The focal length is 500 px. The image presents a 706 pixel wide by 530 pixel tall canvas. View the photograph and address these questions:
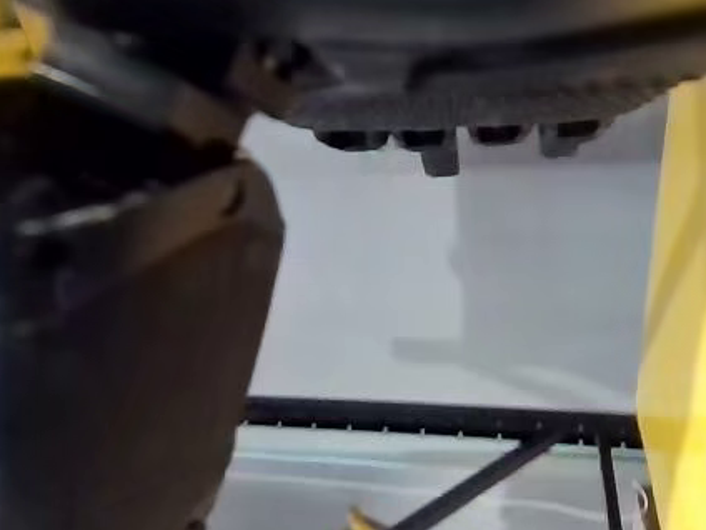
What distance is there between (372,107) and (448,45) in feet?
0.062

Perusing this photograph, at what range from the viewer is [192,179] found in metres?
0.056

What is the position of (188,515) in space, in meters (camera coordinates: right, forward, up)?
(-0.021, 0.071, -0.033)

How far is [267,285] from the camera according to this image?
0.241 ft

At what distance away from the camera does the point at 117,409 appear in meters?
0.054

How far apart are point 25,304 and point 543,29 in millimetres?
55

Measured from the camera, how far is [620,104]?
66 mm

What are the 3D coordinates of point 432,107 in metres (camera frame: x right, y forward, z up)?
(0.011, 0.069, 0.022)

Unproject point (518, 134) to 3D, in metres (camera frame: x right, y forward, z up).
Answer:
(0.030, 0.087, 0.023)

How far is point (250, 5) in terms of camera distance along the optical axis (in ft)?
0.166

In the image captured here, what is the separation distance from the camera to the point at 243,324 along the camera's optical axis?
2.74 inches

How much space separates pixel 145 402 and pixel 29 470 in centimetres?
1.2

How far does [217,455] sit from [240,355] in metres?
0.014

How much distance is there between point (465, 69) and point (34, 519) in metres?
0.063

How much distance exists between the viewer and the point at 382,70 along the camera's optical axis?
0.061 metres

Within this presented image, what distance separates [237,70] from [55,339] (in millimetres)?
32

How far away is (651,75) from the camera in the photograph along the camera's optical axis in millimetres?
58

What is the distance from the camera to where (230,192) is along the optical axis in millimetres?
62
